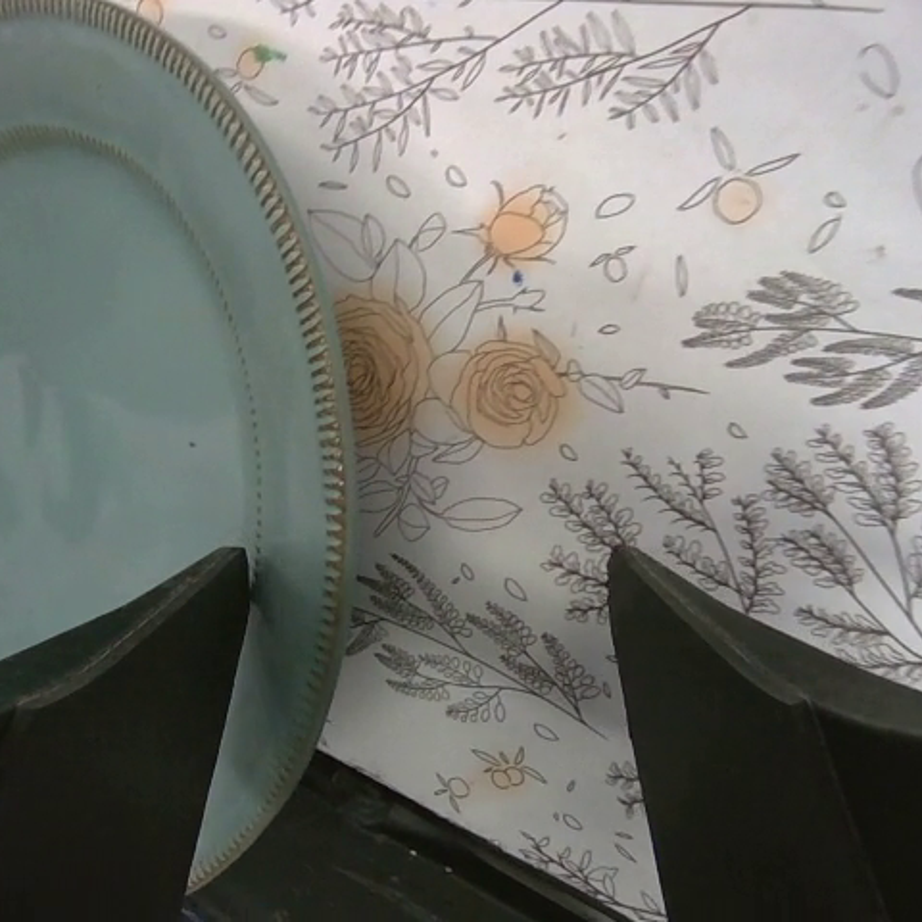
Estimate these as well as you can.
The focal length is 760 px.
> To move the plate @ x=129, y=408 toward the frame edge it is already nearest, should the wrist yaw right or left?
Right.
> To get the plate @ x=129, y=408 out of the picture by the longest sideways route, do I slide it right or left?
Right.
